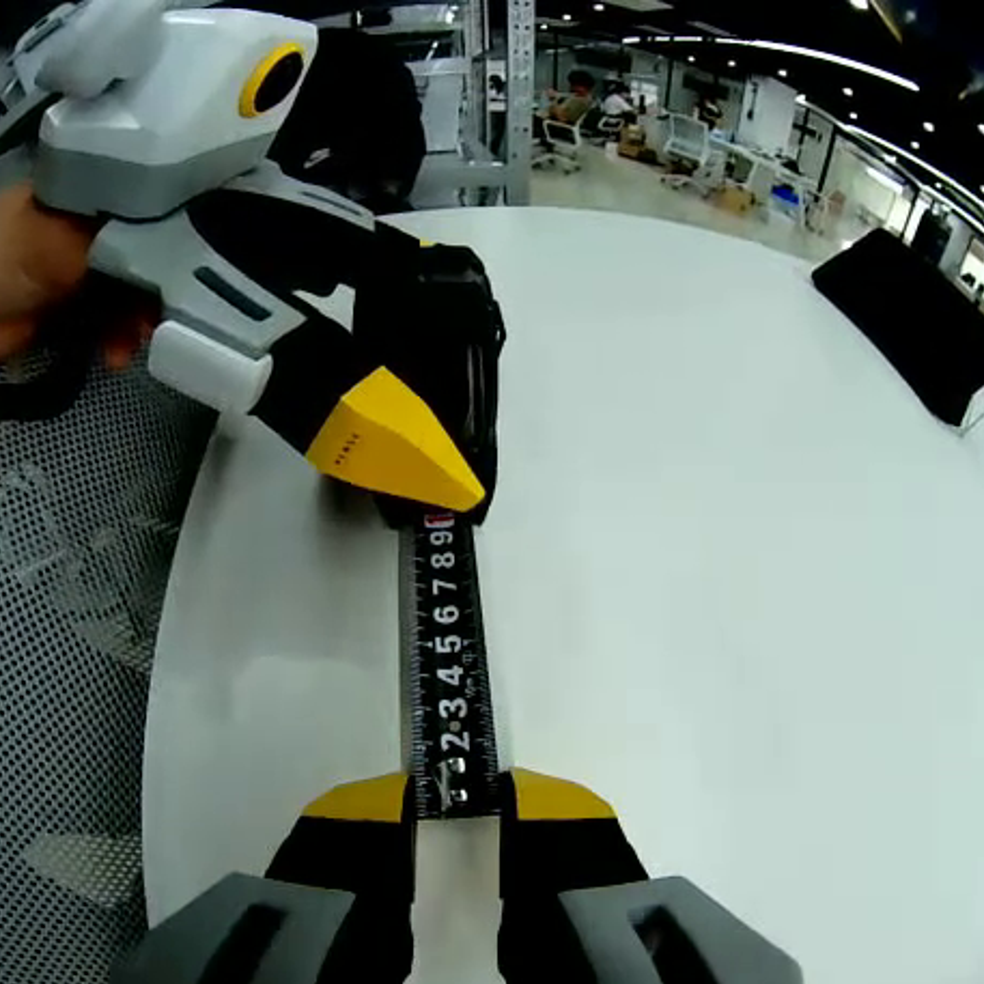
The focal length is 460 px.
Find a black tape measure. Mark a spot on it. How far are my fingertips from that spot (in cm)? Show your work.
Where the fingertips would meet: at (472, 753), depth: about 12.5 cm
Black tape measure: at (451, 731), depth: about 11.5 cm
Ahead = object depth - fingertip depth = 11.5 - 12.5 = -1.0 cm
Right of the fingertips: about -0.6 cm
Down from the fingertips: about -1.2 cm
Straight-line distance = sqrt(ahead^2 + right^2 + down^2) = sqrt((-1.0)^2 + (-0.6)^2 + (-1.2)^2) = 1.7 cm
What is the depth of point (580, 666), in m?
0.15
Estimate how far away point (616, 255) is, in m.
0.31
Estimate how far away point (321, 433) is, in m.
0.12
